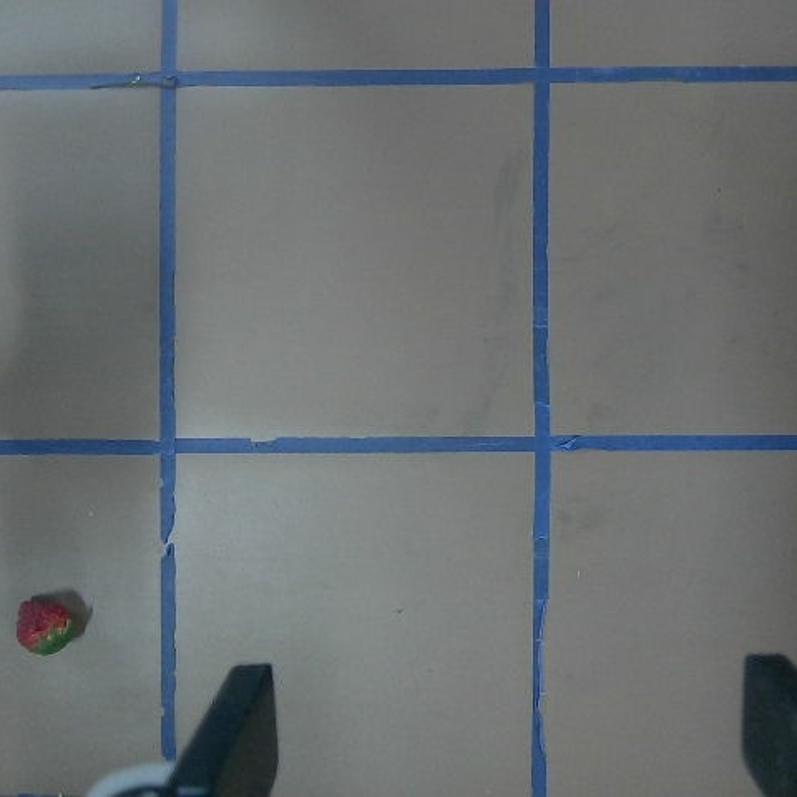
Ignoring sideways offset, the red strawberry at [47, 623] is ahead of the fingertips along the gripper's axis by 30.8 centimetres.
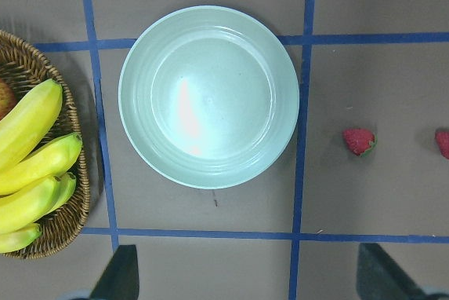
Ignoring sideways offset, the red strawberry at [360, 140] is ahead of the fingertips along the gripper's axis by 25.0 centimetres.
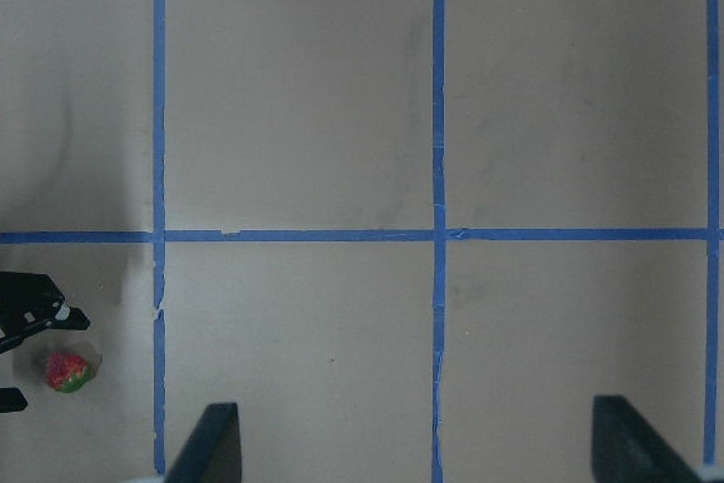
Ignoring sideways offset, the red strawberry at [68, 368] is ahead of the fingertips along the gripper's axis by 31.3 centimetres.
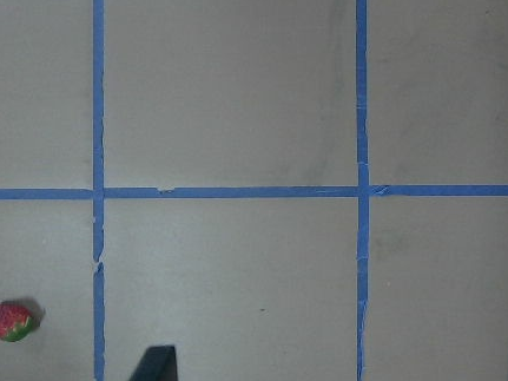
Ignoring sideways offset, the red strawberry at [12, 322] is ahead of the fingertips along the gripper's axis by 30.8 centimetres.
